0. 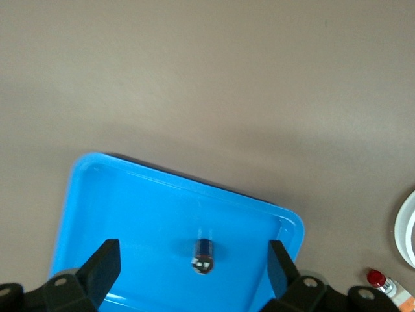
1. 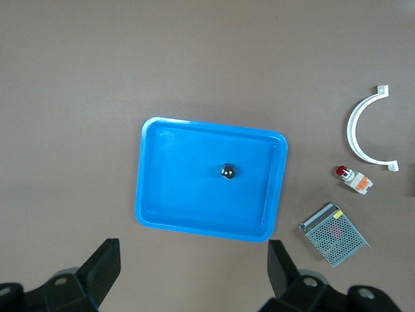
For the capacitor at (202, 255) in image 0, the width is three centimetres.
